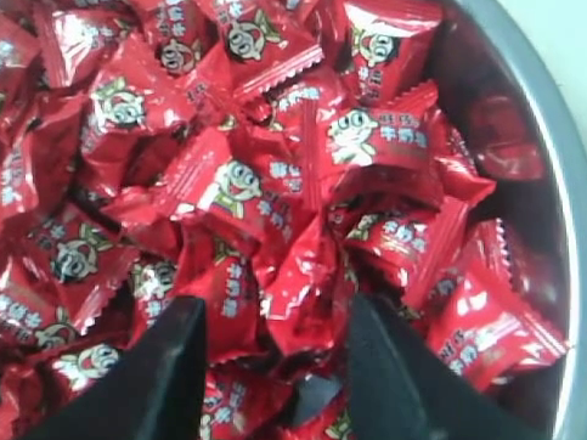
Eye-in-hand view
### State how much farther from the camera the surface at (79, 230) is than the surface at (400, 391). (in cm) Just the number.
8.1

### What's the camera depth reading for the surface at (58, 220)? (in cm) Just the number.
16.5

### Tell me if the surface at (250, 201) is beyond 36 cm from the camera.
nope

### Give me the depth of the surface at (151, 253). (in cm) Just the number.
17.0

### Could you estimate how far the surface at (101, 337) is from the camera? (in cm) Just the number.
16.7

### So how far away from us is the surface at (225, 82) in this picture? (in cm) Just the number.
17.8

### Distance, the surface at (250, 201) to the surface at (79, 230)? (in cm) Just the number.
5.1

### What is the Euclidean distance between the surface at (225, 82) and the surface at (58, 220)? (in cm) Just the number.
6.2

